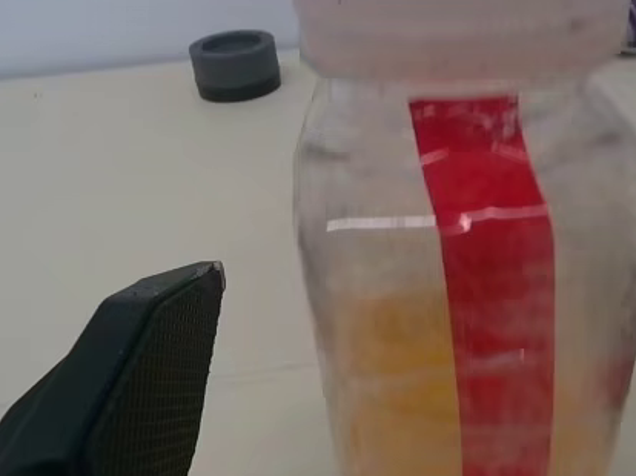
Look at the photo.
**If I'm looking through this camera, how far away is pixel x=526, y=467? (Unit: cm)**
8.1 cm.

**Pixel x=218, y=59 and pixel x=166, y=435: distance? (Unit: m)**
0.402 m.

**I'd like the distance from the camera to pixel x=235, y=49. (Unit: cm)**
45.7 cm.

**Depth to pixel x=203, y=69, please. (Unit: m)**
0.452 m.

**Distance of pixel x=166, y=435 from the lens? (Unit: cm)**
7.7 cm.

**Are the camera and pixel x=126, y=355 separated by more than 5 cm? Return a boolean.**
True

